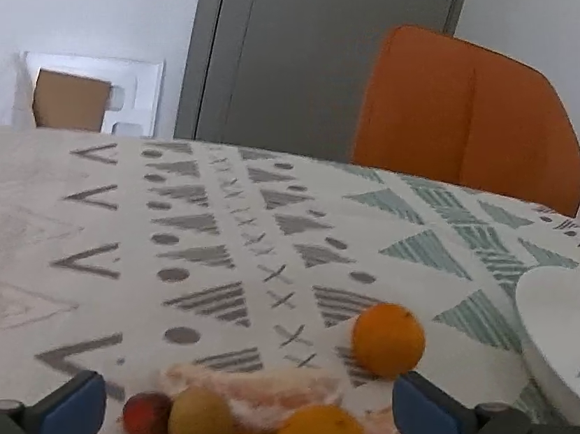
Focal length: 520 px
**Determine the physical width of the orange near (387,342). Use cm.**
4.1

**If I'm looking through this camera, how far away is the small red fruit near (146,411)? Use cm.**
20.3

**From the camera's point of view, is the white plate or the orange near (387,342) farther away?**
white plate

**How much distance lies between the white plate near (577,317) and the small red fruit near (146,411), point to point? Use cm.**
33.4

